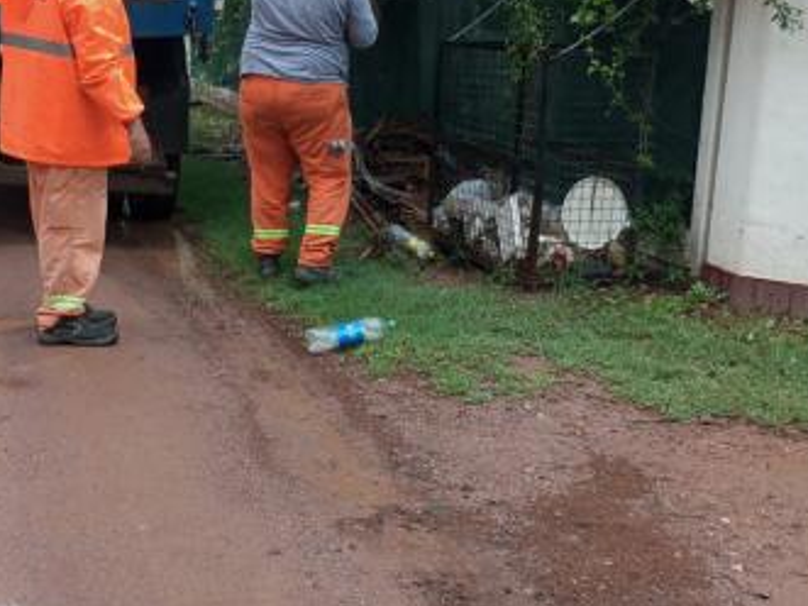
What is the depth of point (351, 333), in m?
5.686
